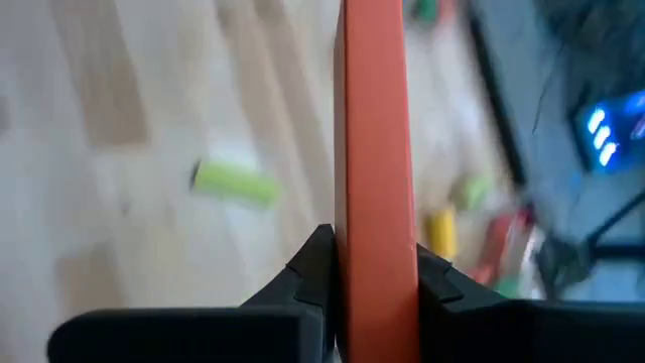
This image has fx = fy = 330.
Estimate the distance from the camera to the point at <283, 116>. The point at <283, 116> sits about 353mm away.
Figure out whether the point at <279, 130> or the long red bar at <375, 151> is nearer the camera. The closer one is the long red bar at <375, 151>.
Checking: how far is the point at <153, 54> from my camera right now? That's 297mm.
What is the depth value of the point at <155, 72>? Roughly 296mm from the viewpoint.
